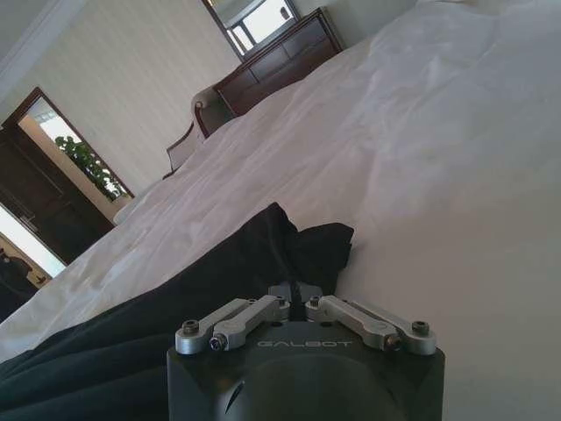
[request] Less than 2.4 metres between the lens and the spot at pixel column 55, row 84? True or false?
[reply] false
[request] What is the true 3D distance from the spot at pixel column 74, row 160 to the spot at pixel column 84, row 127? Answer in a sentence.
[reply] The direct distance between the spot at pixel column 74, row 160 and the spot at pixel column 84, row 127 works out to 1.24 metres.
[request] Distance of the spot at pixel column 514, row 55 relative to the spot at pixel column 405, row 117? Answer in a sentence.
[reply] The spot at pixel column 405, row 117 and the spot at pixel column 514, row 55 are 0.12 metres apart.
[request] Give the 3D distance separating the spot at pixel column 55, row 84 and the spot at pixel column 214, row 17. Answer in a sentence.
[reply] The distance of the spot at pixel column 55, row 84 from the spot at pixel column 214, row 17 is about 2.16 metres.
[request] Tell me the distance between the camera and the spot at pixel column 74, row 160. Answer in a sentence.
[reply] The spot at pixel column 74, row 160 has a depth from the camera of 5.19 metres.
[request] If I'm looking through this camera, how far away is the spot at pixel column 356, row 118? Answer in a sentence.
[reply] Along the camera's viewing axis, the spot at pixel column 356, row 118 is 0.55 metres out.
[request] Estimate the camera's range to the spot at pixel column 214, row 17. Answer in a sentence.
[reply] The spot at pixel column 214, row 17 sits 3.24 metres from the camera.
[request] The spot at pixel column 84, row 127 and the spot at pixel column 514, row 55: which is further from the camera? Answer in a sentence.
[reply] Seen from the camera, of the spot at pixel column 84, row 127 and the spot at pixel column 514, row 55 the further one is the spot at pixel column 84, row 127.
